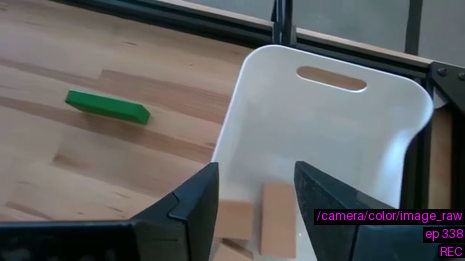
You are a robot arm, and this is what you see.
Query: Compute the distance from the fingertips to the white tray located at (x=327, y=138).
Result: 156 mm
